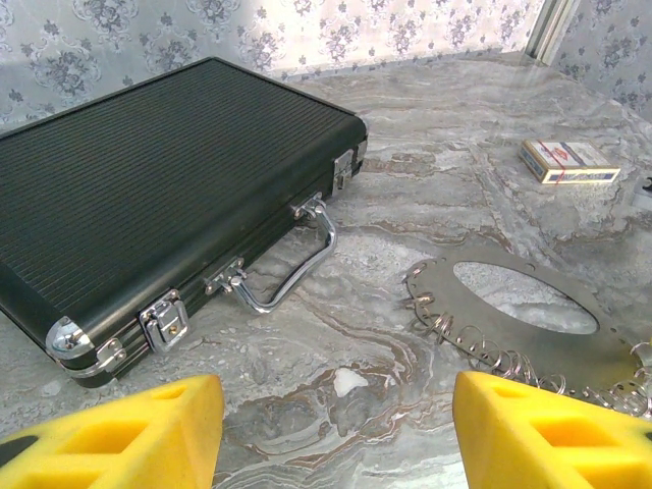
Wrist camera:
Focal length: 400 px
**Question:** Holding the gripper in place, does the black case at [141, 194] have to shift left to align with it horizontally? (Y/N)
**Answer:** N

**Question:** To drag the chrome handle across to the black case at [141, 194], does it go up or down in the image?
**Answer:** up

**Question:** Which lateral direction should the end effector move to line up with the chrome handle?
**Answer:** left

